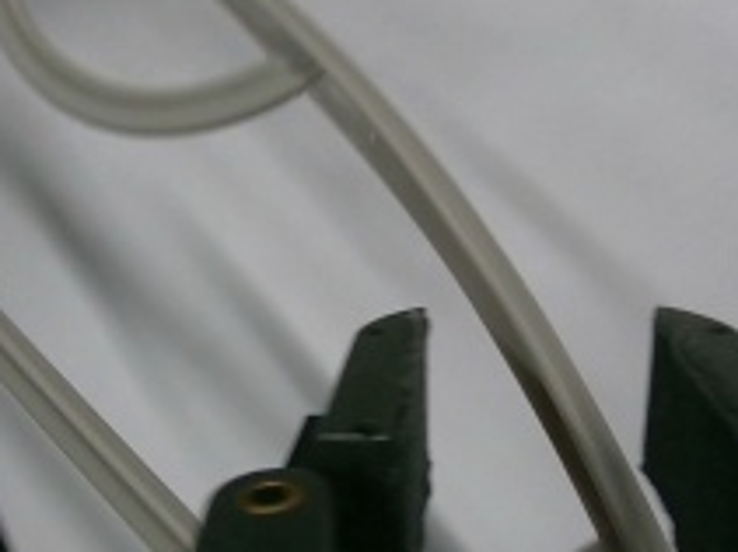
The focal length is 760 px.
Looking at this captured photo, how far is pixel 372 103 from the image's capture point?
0.915ft

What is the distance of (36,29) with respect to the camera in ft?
1.113

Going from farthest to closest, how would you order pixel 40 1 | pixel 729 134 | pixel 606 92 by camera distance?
pixel 40 1
pixel 606 92
pixel 729 134

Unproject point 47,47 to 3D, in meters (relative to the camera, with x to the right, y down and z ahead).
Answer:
(-0.127, -0.091, 0.330)

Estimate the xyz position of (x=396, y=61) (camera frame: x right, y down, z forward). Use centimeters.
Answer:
(1.2, -8.3, 30.0)

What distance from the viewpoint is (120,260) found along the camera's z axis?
10.24 inches

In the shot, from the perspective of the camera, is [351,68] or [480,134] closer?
[480,134]

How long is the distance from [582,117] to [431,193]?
0.214 feet

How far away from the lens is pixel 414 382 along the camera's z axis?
0.091m

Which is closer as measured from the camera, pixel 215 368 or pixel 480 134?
pixel 215 368

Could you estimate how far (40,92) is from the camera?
316mm

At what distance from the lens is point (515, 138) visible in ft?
0.875

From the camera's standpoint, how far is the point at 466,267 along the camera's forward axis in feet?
0.772

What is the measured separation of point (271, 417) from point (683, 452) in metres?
0.147

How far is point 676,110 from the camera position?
264 millimetres

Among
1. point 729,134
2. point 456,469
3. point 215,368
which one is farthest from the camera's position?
point 729,134

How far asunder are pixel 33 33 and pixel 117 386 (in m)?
0.180

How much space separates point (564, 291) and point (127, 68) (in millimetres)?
198

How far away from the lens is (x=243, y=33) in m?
0.322

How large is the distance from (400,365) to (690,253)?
16.6 centimetres

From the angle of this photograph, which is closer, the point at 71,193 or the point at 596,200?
the point at 596,200

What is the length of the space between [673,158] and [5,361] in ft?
0.728

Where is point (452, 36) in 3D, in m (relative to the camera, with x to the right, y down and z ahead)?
(0.034, -0.094, 0.304)
